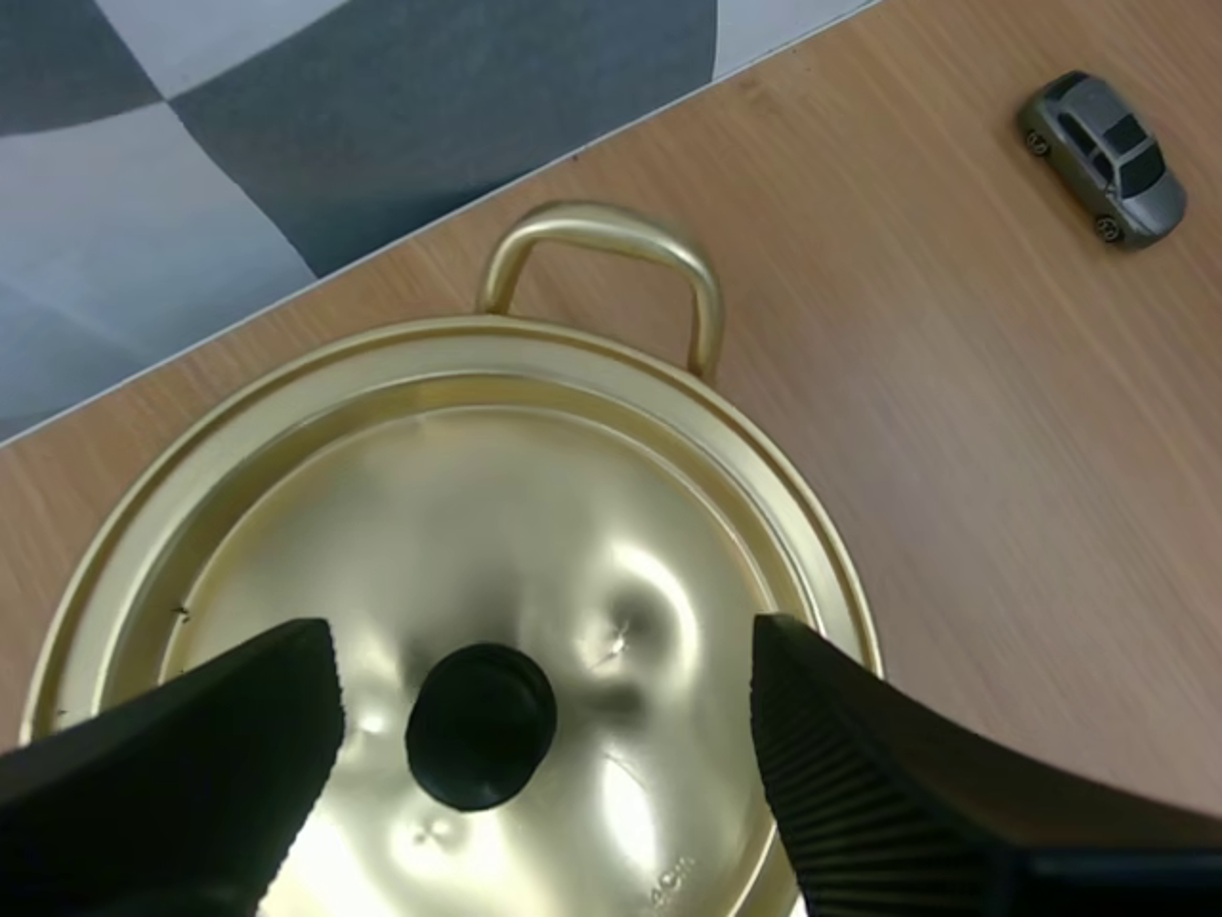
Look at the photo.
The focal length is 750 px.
With two side-by-side cameras at this spot, which would have the bigger pixel offset between views: the round golden metal lid or the car? -> The round golden metal lid
Scanning the image column by column from left to right, which do you reach first, the round golden metal lid or the car? -> The round golden metal lid
Turn this picture upside down. Is the car then on the right or left of the round golden metal lid? -> Left
To drag a selection box from the center of the car to the center of the round golden metal lid in top-origin pixel coordinates, would the y displacement be positive or negative? -> Positive
If a depth image from this camera shows near things brighter, would the car appear darker than the round golden metal lid? -> Yes
